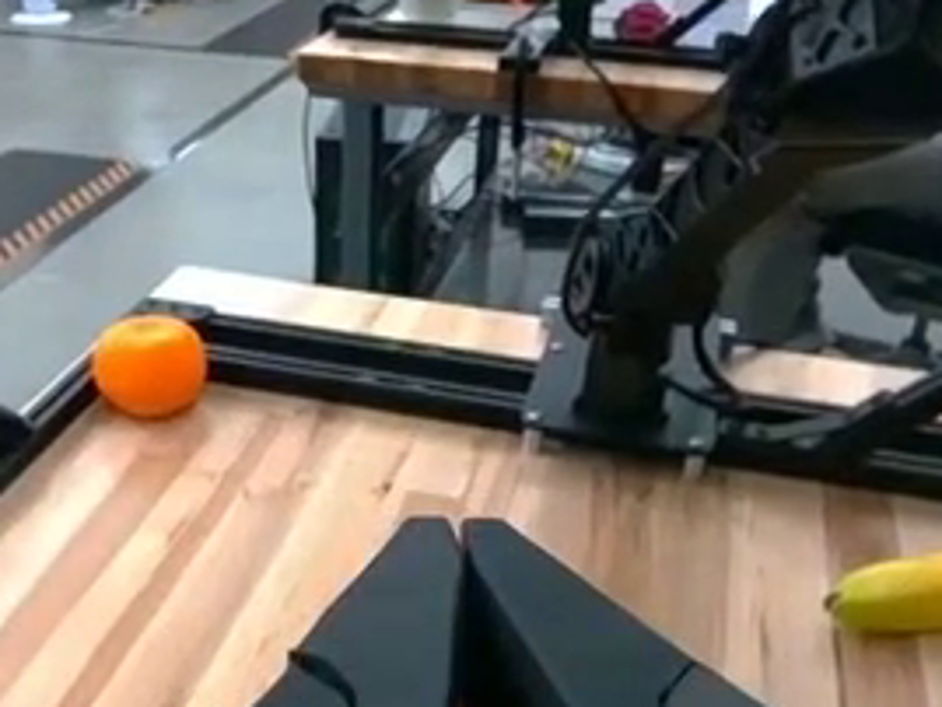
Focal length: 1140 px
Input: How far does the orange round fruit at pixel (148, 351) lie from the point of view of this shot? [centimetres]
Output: The camera is separated from the orange round fruit at pixel (148, 351) by 78.0 cm.
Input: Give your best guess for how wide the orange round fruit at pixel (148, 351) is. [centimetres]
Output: Measured across, the orange round fruit at pixel (148, 351) comes to 7.7 cm.
